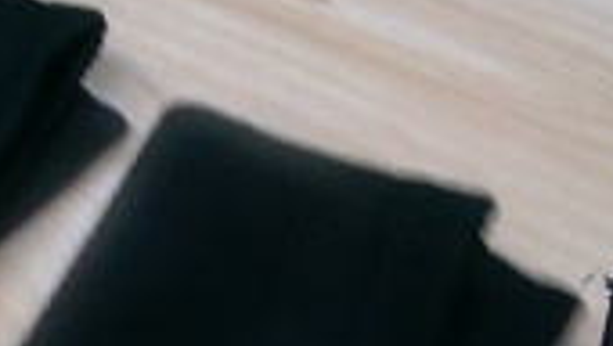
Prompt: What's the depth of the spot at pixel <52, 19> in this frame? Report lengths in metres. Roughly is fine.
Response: That's 0.20 m.

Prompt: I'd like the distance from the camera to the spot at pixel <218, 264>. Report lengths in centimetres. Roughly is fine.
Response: Close to 17 cm.

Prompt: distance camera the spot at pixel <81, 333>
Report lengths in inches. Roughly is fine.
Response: Estimated at 6 in.

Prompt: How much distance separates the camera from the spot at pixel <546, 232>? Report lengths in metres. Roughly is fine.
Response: I'd estimate 0.19 m.

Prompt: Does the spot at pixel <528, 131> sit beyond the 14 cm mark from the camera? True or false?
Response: true

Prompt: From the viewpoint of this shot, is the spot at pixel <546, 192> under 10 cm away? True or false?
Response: false

